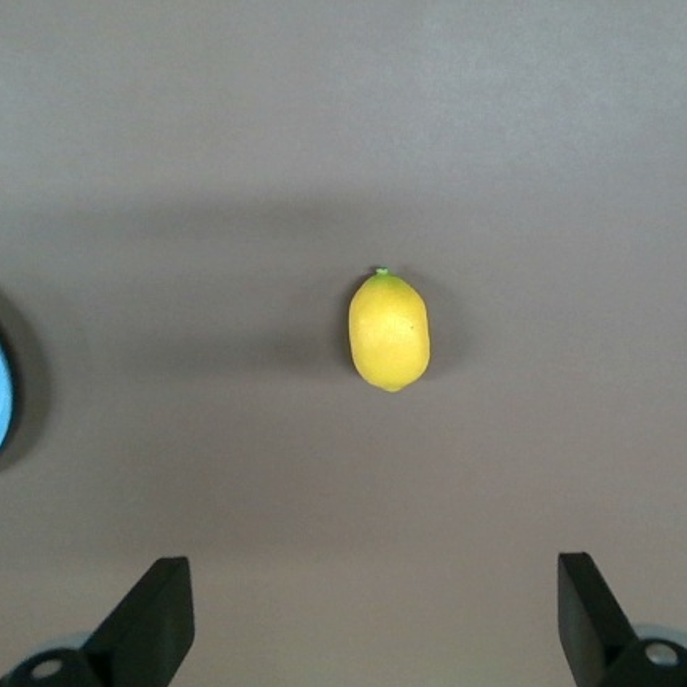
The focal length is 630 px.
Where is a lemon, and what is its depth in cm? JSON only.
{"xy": [390, 345], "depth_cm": 44.7}
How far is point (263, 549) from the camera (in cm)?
56.2
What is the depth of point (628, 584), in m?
0.581
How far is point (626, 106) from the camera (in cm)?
45.6
